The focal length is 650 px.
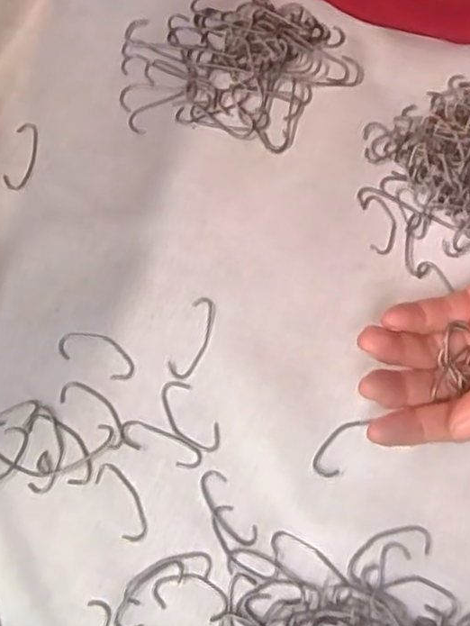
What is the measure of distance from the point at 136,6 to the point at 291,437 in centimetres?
24.5

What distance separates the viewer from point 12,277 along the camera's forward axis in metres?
0.323

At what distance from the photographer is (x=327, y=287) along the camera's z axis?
0.319 m

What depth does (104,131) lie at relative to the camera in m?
0.341

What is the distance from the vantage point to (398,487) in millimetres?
302

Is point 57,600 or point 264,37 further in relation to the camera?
point 264,37

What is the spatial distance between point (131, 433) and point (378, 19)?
0.817 ft

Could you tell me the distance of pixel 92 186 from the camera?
334 mm

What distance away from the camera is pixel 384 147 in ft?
1.093

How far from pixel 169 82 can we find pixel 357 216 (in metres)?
0.125

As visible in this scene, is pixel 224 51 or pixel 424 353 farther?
pixel 224 51

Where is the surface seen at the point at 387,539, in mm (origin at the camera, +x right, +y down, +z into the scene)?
(68, 100, 298)

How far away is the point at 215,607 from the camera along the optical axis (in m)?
0.295

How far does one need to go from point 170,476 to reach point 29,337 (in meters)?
0.094

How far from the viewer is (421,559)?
296 millimetres

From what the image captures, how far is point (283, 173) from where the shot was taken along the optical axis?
0.333 m

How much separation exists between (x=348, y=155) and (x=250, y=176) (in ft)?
0.171

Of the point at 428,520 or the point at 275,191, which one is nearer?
the point at 428,520

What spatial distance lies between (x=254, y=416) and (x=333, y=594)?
83 millimetres

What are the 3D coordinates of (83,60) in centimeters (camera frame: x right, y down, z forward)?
(-8.3, -13.7, 34.7)

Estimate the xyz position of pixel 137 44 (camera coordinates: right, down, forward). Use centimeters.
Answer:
(-5.4, -14.7, 34.8)
